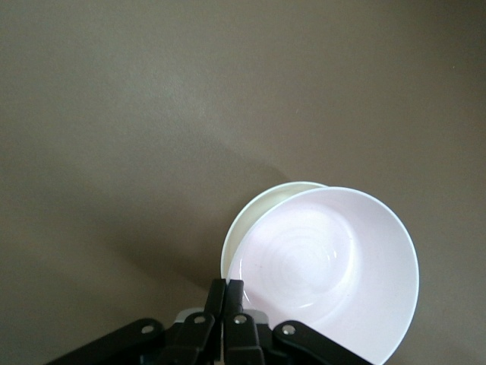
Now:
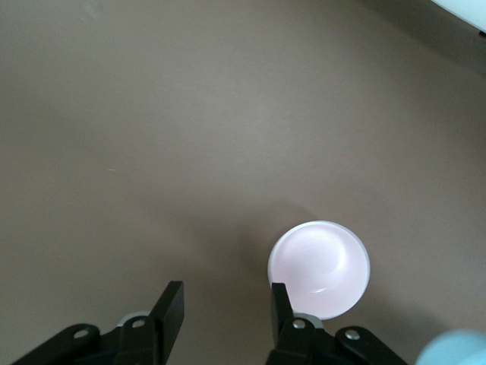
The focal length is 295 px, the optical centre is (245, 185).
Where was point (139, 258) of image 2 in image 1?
out of view
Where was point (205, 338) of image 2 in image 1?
out of view
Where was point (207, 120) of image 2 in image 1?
out of view
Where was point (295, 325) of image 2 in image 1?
on the gripper
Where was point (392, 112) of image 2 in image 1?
[403, 40]
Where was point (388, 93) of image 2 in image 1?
[399, 12]
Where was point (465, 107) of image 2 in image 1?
out of view
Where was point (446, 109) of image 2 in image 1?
[466, 48]
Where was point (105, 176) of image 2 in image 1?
out of view
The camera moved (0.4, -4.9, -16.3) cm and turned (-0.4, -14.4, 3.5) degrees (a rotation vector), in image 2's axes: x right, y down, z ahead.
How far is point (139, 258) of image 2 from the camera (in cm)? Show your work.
In image 1: out of view, so can't triangulate
Depth ≈ 41.5 cm
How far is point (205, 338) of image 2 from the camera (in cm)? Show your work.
In image 1: out of view, so can't triangulate
Depth ≈ 41.6 cm
